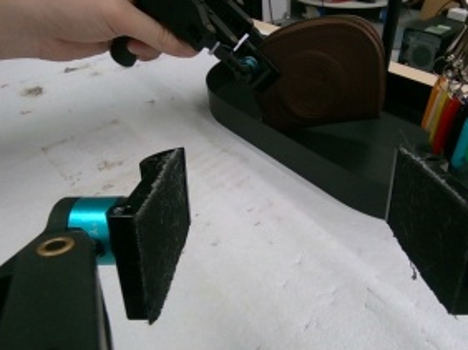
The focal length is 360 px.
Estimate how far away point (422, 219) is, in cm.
9.2
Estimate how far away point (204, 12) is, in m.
0.263
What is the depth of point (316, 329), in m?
0.190
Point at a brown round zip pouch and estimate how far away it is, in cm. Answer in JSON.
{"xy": [326, 52], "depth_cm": 27.6}
